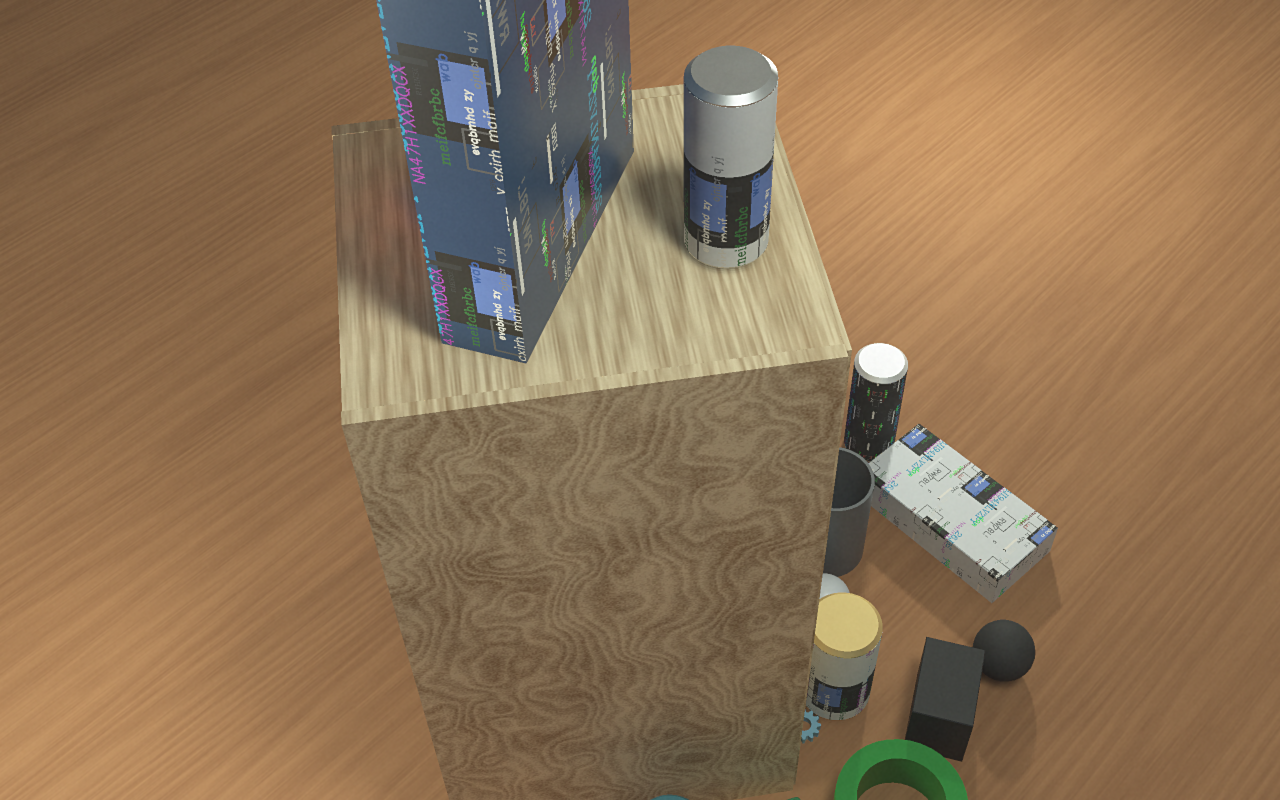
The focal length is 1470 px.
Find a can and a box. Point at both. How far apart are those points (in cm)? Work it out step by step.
Can: at (843, 656), depth: about 125.9 cm
Box: at (945, 697), depth: about 128.7 cm
Gap across the image: about 10.2 cm
Depth gap = 128.7 - 125.9 = 2.8 cm
Distance = sqrt(gap across the image^2 + depth gap^2) = sqrt(10.2^2 + 2.8^2) = 10.6 cm
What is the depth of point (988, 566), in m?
1.404
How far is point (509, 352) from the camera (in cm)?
85.9
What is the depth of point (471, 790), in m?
1.210
